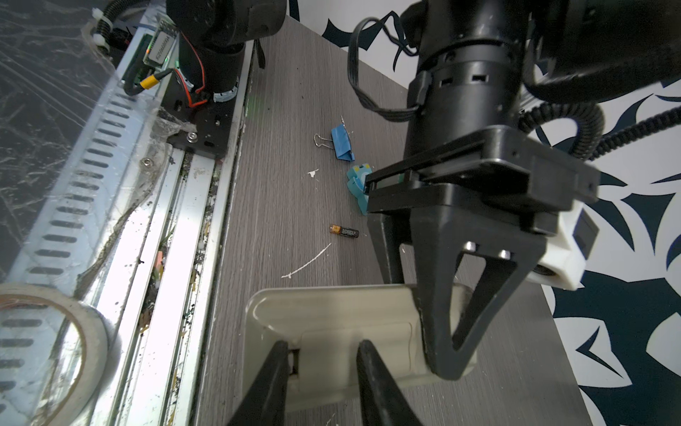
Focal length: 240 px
[request] To swap the tape roll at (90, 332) and the battery at (351, 233), which way should someone at the camera slide the tape roll, right or left?
[reply] right
[request] In a mirror-image copy of this photo, is the battery at (351, 233) to the right or left of the tape roll?
[reply] left
[request] If the photo were a map with north at the top, would the tape roll be south of the battery at (351, 233)?
[reply] yes
